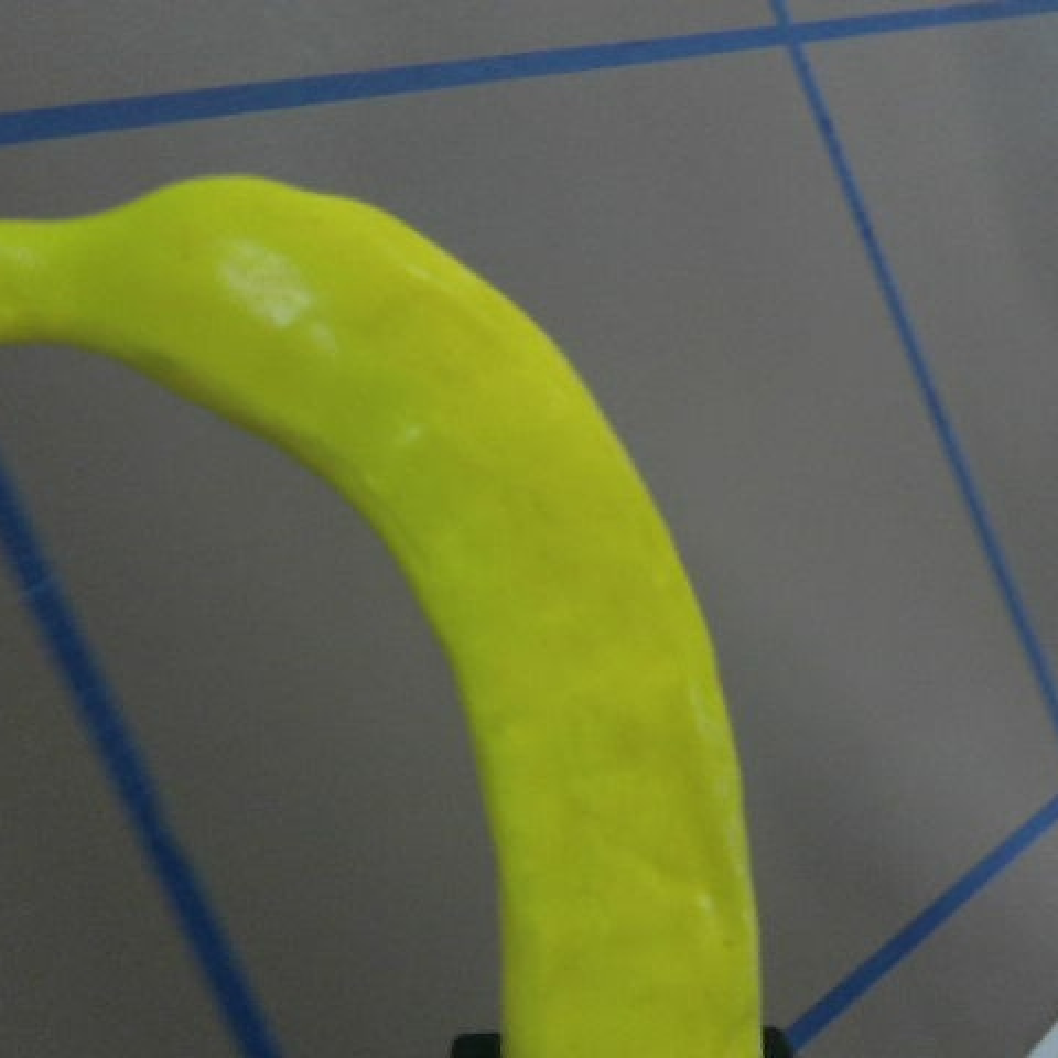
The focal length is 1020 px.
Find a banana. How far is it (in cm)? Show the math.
Position in the image: (285, 307)
Opposite edges: (119, 208), (757, 970)
Size in pixels = sqrt((757 - 119)^2 + (970 - 208)^2) = 994 px
Physical size ≈ 13.1 cm
Distance from the camera = focal length * physical size / size in pixels = 1020 * 13.1 / 994 = 13.4 cm
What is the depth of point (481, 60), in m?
0.410
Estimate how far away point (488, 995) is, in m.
0.351
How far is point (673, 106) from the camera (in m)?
0.461
